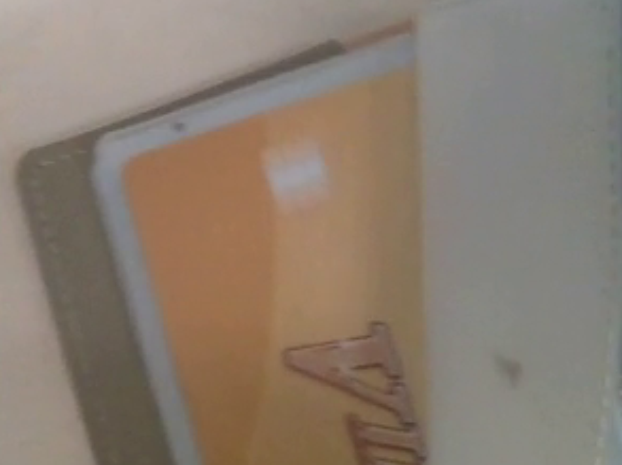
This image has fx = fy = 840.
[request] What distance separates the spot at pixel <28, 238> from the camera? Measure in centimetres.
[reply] 14.4 cm, roughly.
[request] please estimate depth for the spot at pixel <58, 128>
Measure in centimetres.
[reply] Approximately 14.6 cm.
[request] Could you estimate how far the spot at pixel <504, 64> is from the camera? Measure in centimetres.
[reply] 13.5 cm from the camera.
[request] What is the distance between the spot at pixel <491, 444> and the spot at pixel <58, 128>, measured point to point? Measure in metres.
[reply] My estimate is 0.090 m.
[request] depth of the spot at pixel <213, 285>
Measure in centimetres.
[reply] Somewhere near 13.9 cm.
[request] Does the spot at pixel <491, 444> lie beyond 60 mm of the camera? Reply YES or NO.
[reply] YES
